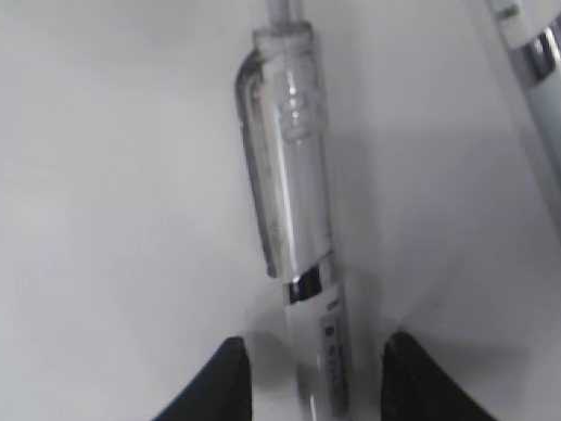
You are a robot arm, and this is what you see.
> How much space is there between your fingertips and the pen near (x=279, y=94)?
about 57 mm
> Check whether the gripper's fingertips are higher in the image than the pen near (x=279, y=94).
no
